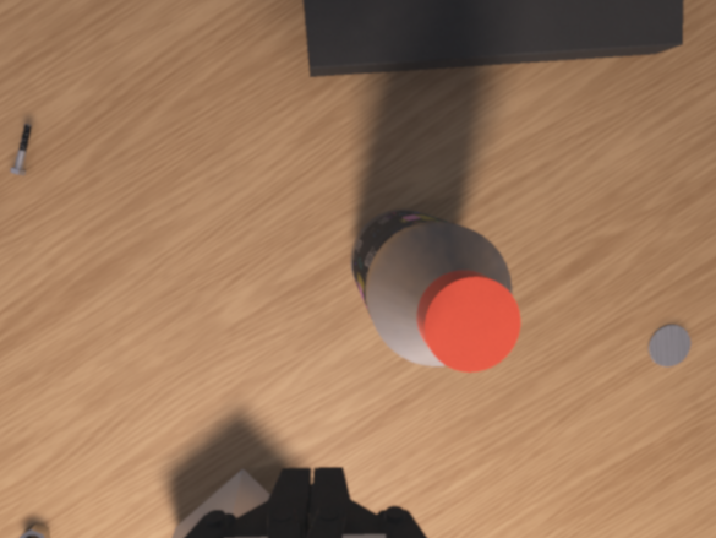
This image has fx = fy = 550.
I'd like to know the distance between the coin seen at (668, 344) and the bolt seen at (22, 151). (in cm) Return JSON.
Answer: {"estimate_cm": 36.3}
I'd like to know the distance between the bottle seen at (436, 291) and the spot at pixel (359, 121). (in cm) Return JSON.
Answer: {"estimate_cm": 14.7}
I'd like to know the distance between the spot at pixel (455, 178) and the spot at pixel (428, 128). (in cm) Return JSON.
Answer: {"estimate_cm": 3.0}
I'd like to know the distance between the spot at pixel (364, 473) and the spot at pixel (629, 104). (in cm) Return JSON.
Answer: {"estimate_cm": 25.3}
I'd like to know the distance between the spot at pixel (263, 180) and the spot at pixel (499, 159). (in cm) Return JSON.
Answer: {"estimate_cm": 12.6}
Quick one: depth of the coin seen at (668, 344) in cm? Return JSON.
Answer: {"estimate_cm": 32.2}
